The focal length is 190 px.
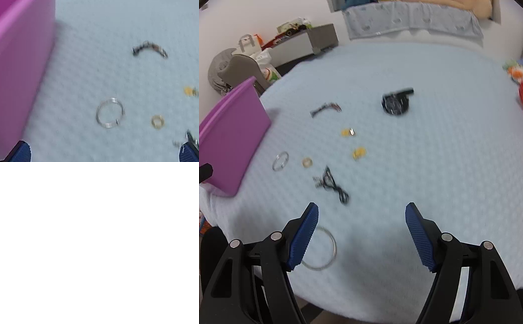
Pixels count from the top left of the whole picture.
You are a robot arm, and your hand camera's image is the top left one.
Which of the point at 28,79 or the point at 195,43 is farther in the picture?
the point at 195,43

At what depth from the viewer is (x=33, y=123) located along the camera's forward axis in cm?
28.4

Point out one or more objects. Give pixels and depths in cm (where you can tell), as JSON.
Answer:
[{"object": "smaller silver hoop", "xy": [110, 114]}, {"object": "pale blue quilted bed", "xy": [136, 13], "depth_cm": 55.0}, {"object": "curved bracelet fragment", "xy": [150, 49]}, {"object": "small gold ring", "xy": [158, 122]}]

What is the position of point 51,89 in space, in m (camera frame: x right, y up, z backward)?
(-0.086, -0.016, -0.332)

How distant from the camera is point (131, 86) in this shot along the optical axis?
35.1 cm

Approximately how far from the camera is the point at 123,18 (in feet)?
1.706

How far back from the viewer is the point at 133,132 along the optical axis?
28.6 cm

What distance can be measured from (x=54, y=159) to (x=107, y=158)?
0.076 metres

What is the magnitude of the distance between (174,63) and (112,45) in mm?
149

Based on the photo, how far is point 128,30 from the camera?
481 millimetres

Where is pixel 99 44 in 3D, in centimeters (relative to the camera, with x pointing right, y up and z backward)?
(0.1, 8.3, -42.9)

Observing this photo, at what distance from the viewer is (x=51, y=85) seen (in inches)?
13.32

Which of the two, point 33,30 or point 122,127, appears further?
point 122,127

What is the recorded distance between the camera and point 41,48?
30.8 cm

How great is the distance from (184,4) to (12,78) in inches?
27.55

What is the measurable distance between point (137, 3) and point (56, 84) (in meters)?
0.430

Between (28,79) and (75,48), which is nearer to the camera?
(28,79)

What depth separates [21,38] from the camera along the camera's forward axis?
201mm
